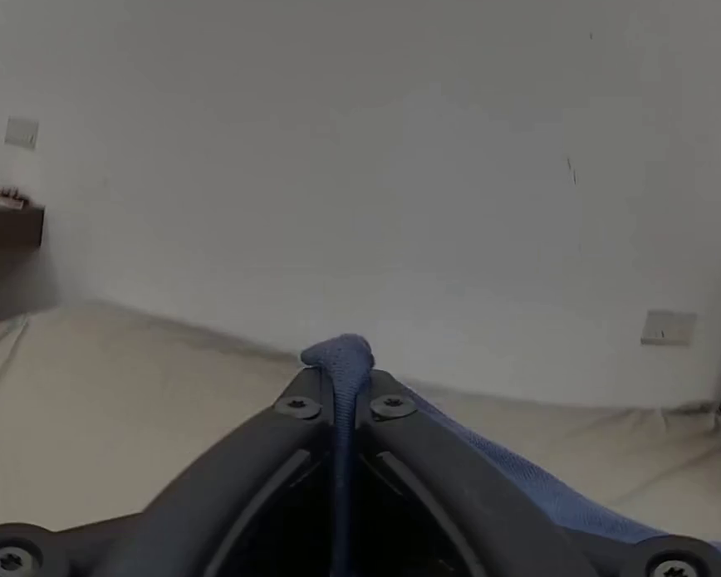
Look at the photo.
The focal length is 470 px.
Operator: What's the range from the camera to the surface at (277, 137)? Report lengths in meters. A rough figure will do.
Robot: Around 1.25 meters
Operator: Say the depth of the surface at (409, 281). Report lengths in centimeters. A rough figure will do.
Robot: Around 128 centimeters
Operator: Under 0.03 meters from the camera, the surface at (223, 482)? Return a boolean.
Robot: False
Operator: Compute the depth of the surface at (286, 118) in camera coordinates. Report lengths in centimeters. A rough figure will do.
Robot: Around 123 centimeters
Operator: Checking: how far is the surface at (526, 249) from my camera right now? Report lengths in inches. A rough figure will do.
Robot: Around 48 inches
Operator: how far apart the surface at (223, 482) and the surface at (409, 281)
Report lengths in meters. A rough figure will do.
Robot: Around 1.22 meters
